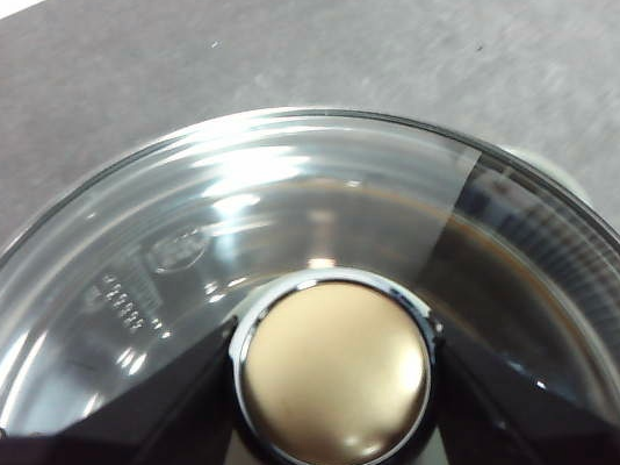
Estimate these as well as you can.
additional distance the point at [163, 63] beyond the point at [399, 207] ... 227 mm
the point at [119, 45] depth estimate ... 436 mm
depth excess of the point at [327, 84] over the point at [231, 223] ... 220 mm
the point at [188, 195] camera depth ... 194 mm
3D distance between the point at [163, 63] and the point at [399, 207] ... 301 mm
